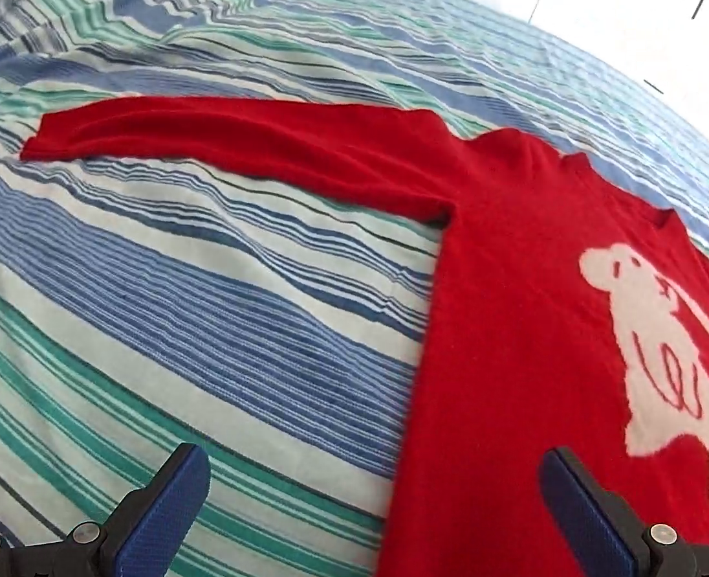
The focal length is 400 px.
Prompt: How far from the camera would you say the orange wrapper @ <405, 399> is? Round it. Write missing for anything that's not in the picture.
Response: missing

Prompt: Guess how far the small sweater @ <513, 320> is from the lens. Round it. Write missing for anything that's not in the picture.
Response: The small sweater @ <513, 320> sits about 0.19 m away.

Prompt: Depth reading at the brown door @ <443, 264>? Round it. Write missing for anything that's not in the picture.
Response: missing

